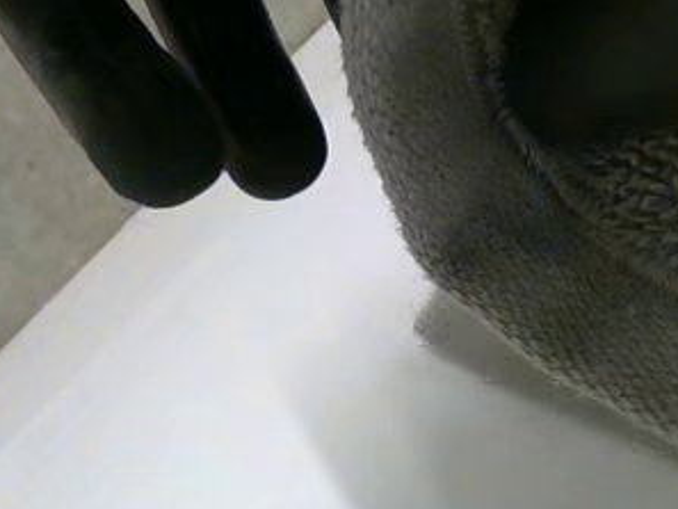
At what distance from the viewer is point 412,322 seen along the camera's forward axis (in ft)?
0.82

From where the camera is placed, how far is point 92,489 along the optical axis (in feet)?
1.09

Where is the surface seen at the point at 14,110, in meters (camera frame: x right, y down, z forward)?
(-0.196, -0.088, 0.557)

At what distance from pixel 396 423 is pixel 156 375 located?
0.542ft

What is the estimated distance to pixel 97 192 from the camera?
58.5 centimetres

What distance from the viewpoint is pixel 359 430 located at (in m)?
0.23

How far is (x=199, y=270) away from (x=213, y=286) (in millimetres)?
30

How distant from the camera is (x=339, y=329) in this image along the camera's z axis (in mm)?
277

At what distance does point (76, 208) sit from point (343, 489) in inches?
16.11

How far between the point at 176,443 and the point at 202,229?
168 mm

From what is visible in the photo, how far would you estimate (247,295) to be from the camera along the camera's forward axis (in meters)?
0.35

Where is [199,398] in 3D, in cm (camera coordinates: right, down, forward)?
(-4.8, 4.9, 31.8)

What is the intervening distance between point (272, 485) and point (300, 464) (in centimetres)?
1.0

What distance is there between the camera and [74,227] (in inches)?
23.12

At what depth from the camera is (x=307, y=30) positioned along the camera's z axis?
23.30 inches

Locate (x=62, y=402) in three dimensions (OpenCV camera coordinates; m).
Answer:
(-0.126, 0.068, 0.429)

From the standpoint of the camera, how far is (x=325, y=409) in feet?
0.83
